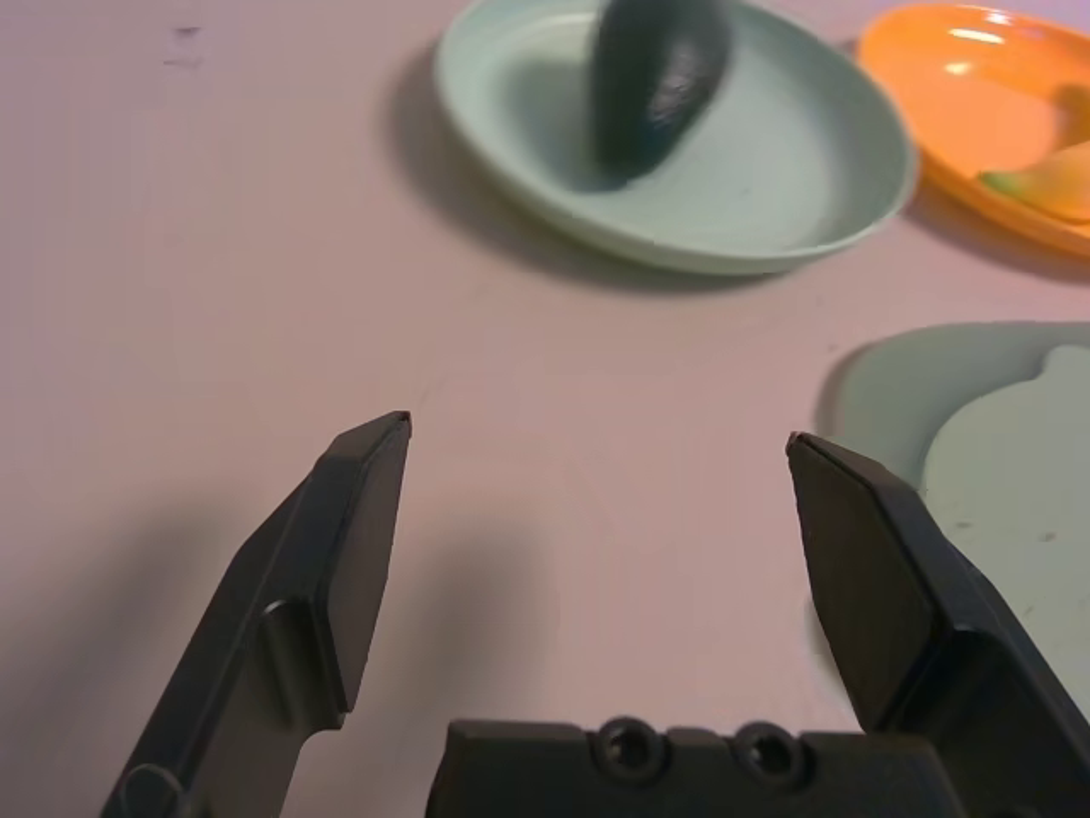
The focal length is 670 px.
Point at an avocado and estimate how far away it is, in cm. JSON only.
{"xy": [663, 82], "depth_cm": 24.8}
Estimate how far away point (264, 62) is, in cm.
29.4
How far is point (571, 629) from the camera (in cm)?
17.8
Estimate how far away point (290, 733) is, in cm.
8.4
